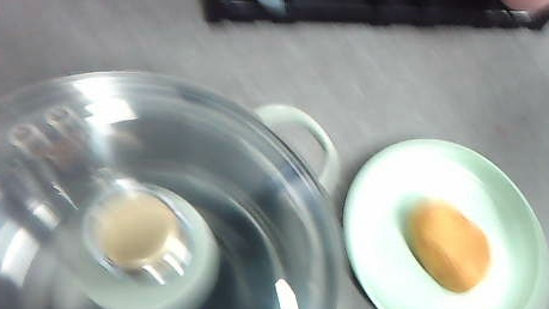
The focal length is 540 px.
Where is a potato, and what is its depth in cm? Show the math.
Location: (450, 246)
Edges: (414, 210), (482, 278)
Size in the image = sqrt((482 - 414)^2 + (278 - 210)^2) = 96 px
Physical size: about 8.9 cm
Distance from the camera = focal length * physical size / size in the image = 540 * 8.9 / 96 = 50.1 cm
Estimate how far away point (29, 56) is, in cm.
49.4
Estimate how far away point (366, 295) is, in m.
0.505
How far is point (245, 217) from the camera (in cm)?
44.4
